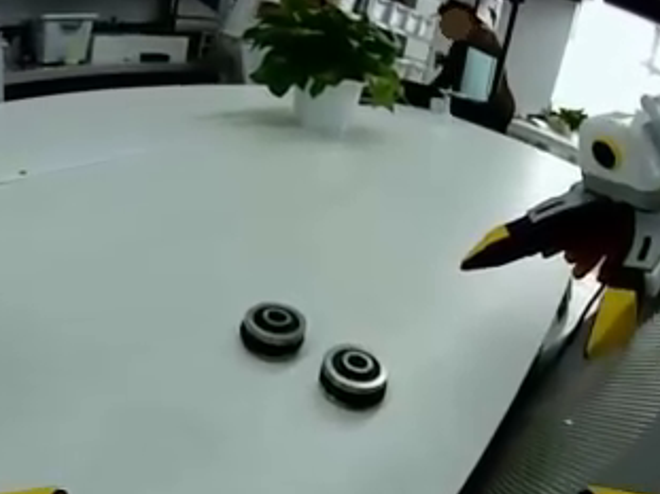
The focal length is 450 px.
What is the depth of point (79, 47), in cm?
179.9
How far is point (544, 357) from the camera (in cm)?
38.0
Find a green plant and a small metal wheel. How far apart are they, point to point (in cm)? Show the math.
Green plant: at (319, 49), depth ≈ 81.6 cm
Small metal wheel: at (353, 378), depth ≈ 26.8 cm
Gap across the image ≈ 54.6 cm
Depth gap = 81.6 − 26.8 = 54.8 cm
Straight-line distance = √(gap across the image² + depth gap²) = √(54.6² + 54.8²) = 77.4 cm
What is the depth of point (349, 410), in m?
0.268
